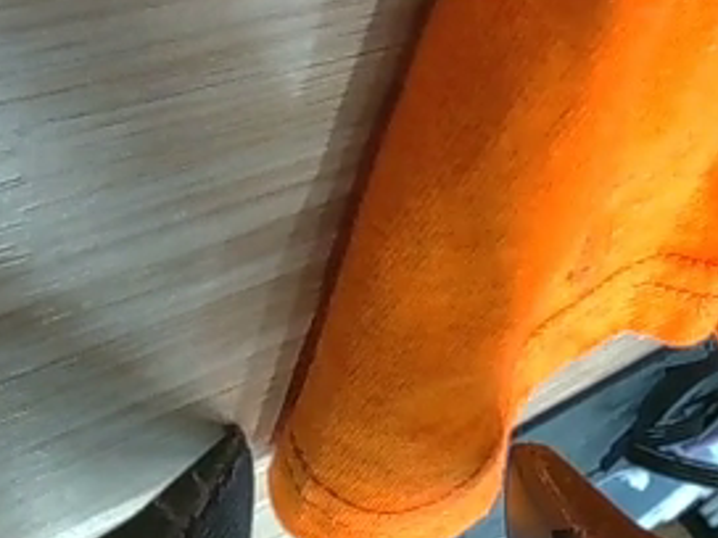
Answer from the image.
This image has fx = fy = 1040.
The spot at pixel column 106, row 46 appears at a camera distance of 3 inches.
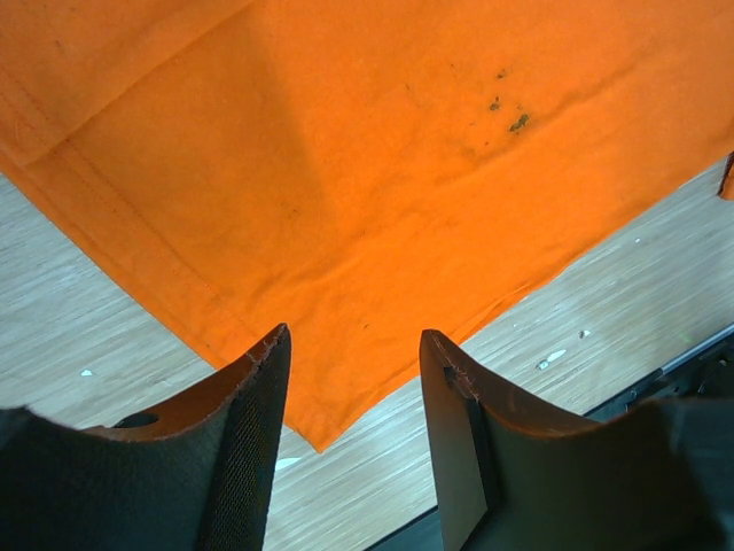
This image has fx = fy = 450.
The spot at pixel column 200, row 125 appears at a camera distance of 7 inches.
